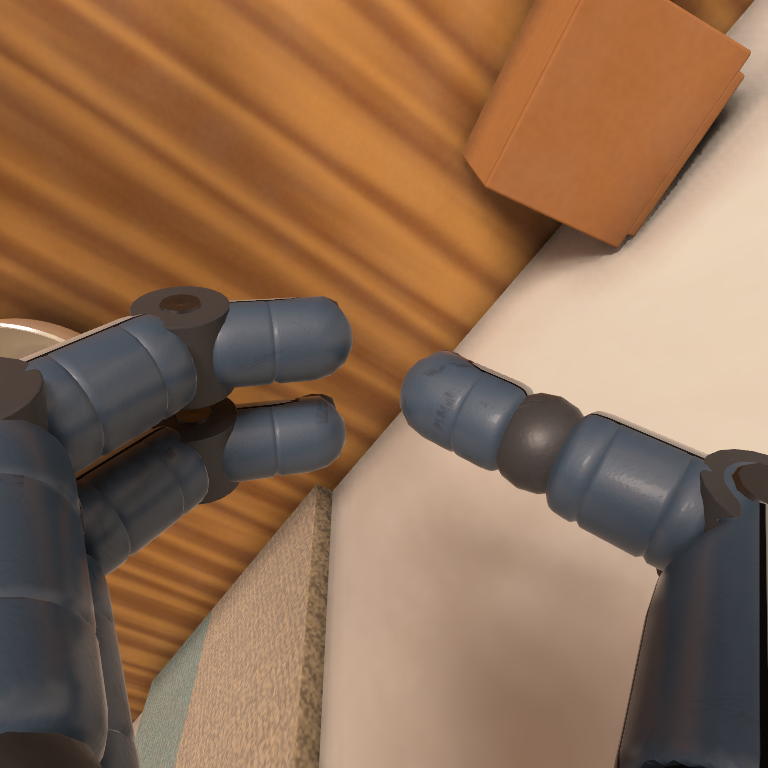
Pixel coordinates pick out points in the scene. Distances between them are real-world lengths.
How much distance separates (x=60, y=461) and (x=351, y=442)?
496 mm

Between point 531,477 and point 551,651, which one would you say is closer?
point 531,477

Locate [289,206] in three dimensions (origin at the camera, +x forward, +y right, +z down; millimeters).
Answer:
(426, -73, -137)

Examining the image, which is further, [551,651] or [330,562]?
[330,562]

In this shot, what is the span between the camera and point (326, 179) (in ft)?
1.366

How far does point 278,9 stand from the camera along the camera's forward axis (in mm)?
357

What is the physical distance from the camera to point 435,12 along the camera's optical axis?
1.184 feet

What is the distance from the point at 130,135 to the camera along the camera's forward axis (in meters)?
0.394

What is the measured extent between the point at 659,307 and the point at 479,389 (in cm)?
25.1

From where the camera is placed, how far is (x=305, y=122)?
0.394m

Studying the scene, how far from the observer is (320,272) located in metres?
0.457

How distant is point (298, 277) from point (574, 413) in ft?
1.277

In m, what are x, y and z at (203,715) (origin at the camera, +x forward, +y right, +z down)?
(0.554, -0.181, 0.332)

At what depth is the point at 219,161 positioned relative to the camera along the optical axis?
406 millimetres

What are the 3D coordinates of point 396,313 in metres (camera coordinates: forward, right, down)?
(0.481, 0.011, -0.061)

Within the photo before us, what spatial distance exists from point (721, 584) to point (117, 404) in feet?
0.268

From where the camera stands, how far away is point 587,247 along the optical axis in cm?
39.6

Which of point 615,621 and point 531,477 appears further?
point 615,621

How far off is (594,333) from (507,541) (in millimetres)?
138

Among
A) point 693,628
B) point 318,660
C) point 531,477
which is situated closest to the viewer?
point 693,628

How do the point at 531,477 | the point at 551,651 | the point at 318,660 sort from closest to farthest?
the point at 531,477
the point at 551,651
the point at 318,660

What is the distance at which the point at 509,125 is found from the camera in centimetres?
32.6

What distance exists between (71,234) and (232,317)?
1.364ft
